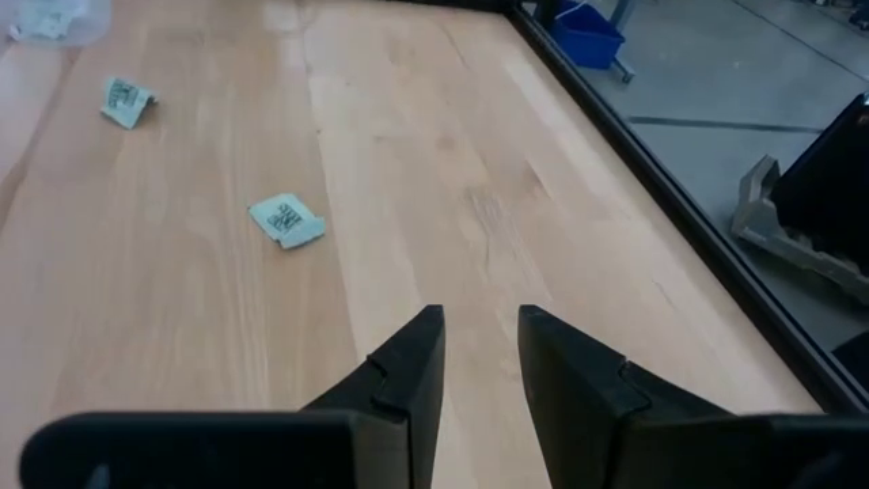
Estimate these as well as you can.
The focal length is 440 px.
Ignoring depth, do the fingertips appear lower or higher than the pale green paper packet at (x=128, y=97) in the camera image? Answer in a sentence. The fingertips are lower in the camera image.
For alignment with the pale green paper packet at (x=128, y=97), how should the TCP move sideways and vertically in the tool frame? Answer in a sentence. Along its own axes, the gripper should go toward the pale green paper packet at (x=128, y=97) by 24.5cm to the left and 4.7cm up.
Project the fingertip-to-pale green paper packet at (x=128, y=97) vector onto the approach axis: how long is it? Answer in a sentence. The approach-axis offset between the TCP and the pale green paper packet at (x=128, y=97) is 25.3cm.
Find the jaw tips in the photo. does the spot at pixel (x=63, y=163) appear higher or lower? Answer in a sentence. The spot at pixel (x=63, y=163) is higher in the photo.
